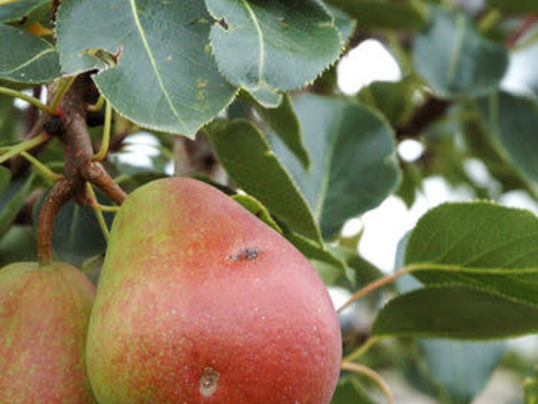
What would a ruler say the pear stem @ (49,217) is, lengthwise? (in cm) Roughly is fine. Say it as you would aloud.
three centimetres
